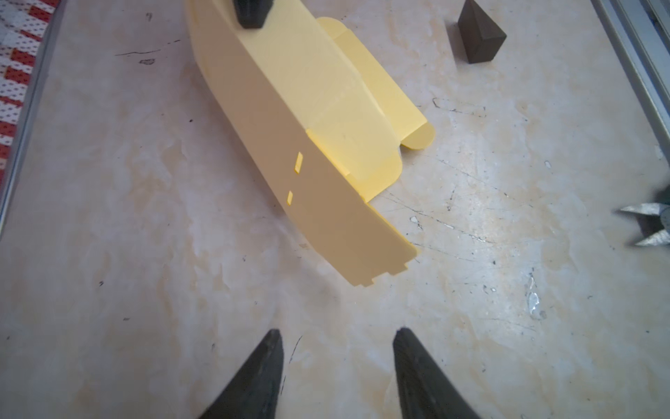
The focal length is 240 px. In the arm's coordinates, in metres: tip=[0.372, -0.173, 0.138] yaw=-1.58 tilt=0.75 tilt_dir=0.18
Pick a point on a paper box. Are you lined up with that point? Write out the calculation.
Paper box: pixel (290, 109)
Spot straight below the gripper: (361, 305)
Offset right in the image ≈ -0.028 m
Offset up in the image ≈ 0.109 m
Image right, in the arm's axes = (cos(yaw), sin(yaw)) = (cos(-1.58), sin(-1.58)) = (-0.009, -1.000)
Image up, in the arm's axes = (-sin(yaw), cos(yaw)) = (1.000, -0.009)
Move = offset right * image right + offset up * image up = -0.028 * (-0.009, -1.000) + 0.109 * (1.000, -0.009) = (0.109, 0.027) m
New position = tip + move = (0.372, -0.173) + (0.109, 0.027) = (0.481, -0.146) m
Length of the move = sqrt(0.109^2 + 0.027^2) = 0.112 m
Lined up (within 0.02 m)? 0.112 >= 0.02, so no
